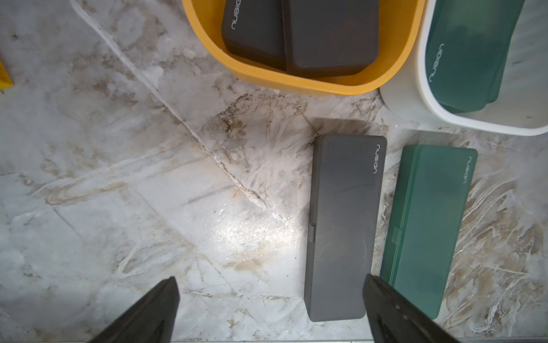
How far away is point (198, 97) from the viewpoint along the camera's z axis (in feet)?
0.613

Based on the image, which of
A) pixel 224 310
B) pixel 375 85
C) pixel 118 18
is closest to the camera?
pixel 375 85

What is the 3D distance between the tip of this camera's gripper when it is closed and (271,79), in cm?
11.7

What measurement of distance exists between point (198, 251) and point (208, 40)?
0.610ft

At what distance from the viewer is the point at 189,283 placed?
0.218 metres

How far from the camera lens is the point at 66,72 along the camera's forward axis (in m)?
0.171

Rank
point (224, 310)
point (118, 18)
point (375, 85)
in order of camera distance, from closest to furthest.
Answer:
point (375, 85)
point (118, 18)
point (224, 310)

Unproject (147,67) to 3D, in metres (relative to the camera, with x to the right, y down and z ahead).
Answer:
(-0.114, -0.096, 0.178)

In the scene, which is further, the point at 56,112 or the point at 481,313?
the point at 481,313

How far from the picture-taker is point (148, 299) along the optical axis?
0.253ft

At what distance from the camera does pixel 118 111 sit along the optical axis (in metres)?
0.181

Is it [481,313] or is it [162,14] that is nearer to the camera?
[162,14]

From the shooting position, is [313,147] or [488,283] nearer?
[313,147]

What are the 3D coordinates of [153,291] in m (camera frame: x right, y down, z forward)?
(-0.050, 0.045, 0.081)

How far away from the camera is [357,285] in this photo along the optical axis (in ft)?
0.699

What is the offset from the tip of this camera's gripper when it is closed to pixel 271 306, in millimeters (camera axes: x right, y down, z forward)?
(1, 95, 139)

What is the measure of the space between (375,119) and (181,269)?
0.869ft

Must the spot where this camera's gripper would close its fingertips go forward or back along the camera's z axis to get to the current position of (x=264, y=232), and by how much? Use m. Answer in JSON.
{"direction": "forward", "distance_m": 0.122}

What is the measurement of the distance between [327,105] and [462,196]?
0.175 meters

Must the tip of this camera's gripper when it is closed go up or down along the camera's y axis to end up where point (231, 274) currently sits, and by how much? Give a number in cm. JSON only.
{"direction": "down", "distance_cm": 5.3}

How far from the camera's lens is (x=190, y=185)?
200 millimetres

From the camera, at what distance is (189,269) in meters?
0.215

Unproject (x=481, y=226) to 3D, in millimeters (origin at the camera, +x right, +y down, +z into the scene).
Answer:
(277, 58, 252)

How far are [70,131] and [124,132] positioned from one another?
0.047 metres

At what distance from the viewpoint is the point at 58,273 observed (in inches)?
7.86

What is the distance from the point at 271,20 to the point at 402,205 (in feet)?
0.712

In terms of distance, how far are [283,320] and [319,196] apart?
160 mm
